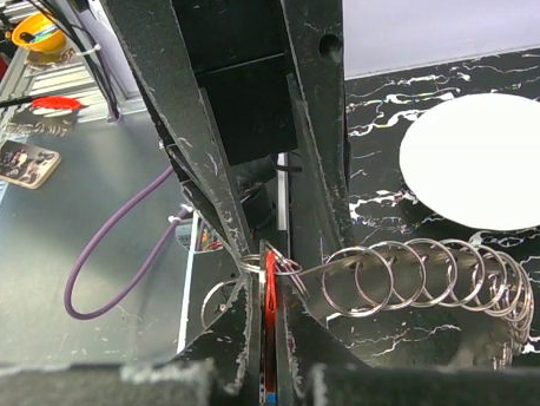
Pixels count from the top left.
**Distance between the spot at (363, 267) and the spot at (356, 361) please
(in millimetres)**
69 mm

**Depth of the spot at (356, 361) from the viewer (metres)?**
0.078 m

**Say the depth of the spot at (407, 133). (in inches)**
22.9 in

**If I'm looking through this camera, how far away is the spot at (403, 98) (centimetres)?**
67.9 cm

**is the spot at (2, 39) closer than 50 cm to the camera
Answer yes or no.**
no

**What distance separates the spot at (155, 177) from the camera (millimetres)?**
692 mm

